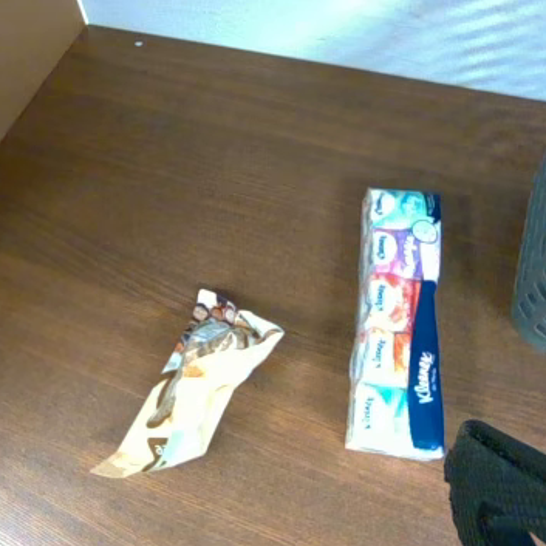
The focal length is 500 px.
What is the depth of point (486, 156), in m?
0.60
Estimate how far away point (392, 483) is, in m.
0.46
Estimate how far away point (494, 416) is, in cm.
46.9
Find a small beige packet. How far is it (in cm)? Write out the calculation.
Position in the image: (229, 339)
Endpoints: (146, 470), (242, 311)
Size in the image = √((242 - 146)² + (470 - 311)²) = 186 px
True size ≈ 17.5 cm
Distance from the camera = focal length × true size / size in the image = 500 × 17.5 / 186 = 47.0 cm
